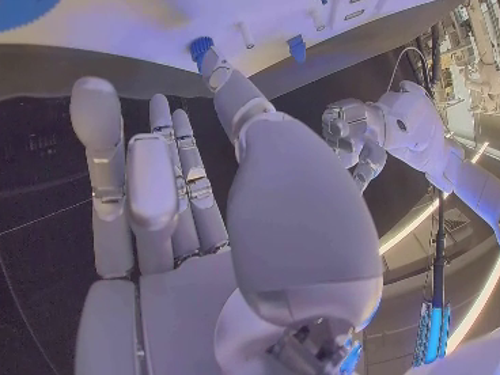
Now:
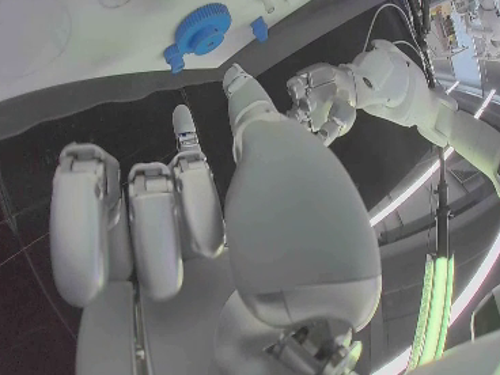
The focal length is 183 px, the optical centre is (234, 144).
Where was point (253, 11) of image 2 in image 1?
[298, 25]
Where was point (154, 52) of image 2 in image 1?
[181, 39]
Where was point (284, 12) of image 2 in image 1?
[325, 35]
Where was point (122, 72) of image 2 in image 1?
[135, 56]
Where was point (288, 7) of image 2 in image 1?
[331, 31]
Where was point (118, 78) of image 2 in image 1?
[128, 63]
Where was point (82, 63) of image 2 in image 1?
[84, 21]
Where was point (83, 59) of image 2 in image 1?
[88, 15]
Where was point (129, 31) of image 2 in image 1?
out of view
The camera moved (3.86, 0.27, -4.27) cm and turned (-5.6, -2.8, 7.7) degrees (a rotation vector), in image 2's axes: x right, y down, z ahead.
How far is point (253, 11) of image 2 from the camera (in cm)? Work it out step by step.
Same point in image 1: (298, 25)
Lens distortion: too large to triangulate
Estimated depth ≈ 21.1 cm
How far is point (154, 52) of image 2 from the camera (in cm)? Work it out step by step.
Same point in image 1: (181, 39)
Lens distortion: too large to triangulate
Estimated depth ≈ 17.8 cm
